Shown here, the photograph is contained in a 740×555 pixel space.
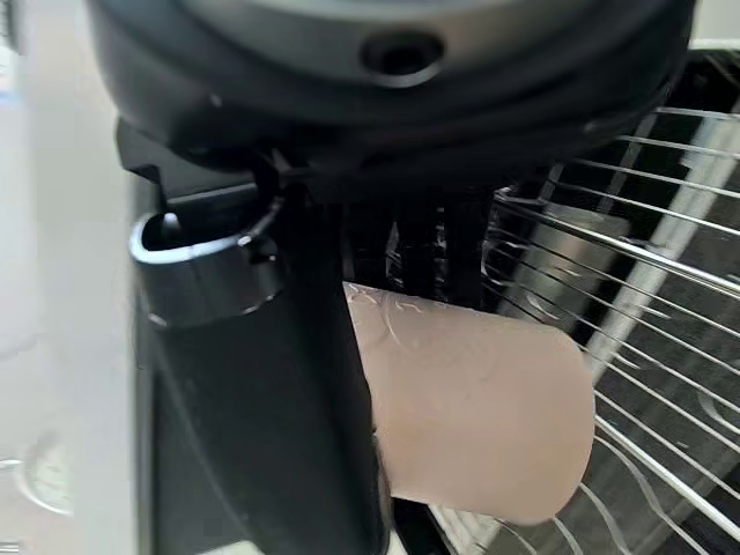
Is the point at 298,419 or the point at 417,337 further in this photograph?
the point at 417,337

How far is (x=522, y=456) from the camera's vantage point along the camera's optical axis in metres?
0.13

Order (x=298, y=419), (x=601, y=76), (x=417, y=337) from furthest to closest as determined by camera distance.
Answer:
(x=417, y=337)
(x=298, y=419)
(x=601, y=76)

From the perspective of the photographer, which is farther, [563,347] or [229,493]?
[563,347]

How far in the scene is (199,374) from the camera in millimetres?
65

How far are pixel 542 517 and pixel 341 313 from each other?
0.417 feet

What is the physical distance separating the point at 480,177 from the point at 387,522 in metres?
0.10

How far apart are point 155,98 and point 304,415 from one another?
0.198ft

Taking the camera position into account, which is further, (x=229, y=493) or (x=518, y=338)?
(x=518, y=338)

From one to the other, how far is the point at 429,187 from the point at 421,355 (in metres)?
0.07

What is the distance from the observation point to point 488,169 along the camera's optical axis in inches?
2.61

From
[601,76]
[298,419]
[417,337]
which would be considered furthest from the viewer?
[417,337]

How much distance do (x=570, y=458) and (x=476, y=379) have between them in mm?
51

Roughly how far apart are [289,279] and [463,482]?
0.11 metres

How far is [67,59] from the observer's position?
0.485 feet

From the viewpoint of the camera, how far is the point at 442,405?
0.13m

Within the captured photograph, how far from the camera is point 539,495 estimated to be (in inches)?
5.28

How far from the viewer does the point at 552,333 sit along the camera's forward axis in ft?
0.47

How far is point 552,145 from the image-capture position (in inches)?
2.44

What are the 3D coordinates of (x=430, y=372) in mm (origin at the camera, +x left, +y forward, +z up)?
(-22, 126, -30)

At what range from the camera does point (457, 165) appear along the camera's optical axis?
0.06 meters

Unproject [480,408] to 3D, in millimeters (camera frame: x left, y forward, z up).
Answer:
(-41, 128, -44)

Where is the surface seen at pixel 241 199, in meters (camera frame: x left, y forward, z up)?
(0.022, 0.061, 0.016)
